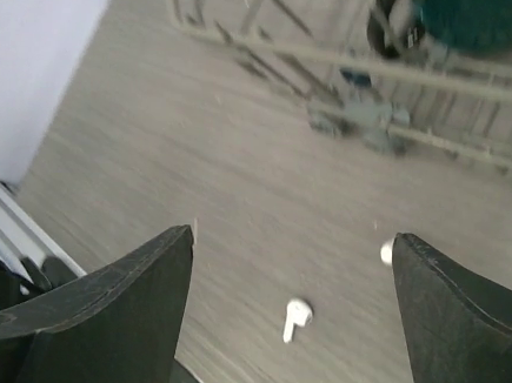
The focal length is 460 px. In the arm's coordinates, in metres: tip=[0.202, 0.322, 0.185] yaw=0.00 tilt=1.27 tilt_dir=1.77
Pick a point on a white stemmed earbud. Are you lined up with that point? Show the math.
White stemmed earbud: pixel (299, 309)
Where the gripper would land, going straight down: (442, 295)
Error right in the image ~ -0.097 m
Error up in the image ~ -0.005 m
Image right, in the arm's axes = (cos(yaw), sin(yaw)) = (cos(0.00), sin(0.00)) = (1.000, 0.000)
Image up, in the arm's axes = (-sin(yaw), cos(yaw)) = (0.000, 1.000)
Move = error right * image right + error up * image up = -0.097 * (1.000, 0.000) + (-0.005) * (0.000, 1.000) = (-0.097, -0.005) m
Target = tip + move = (0.202, 0.322) + (-0.097, -0.005) = (0.105, 0.317) m
Distance to move = sqrt((-0.097)**2 + (-0.005)**2) = 0.097 m
Lined up (within 0.02 m)? 0.097 >= 0.02, so no
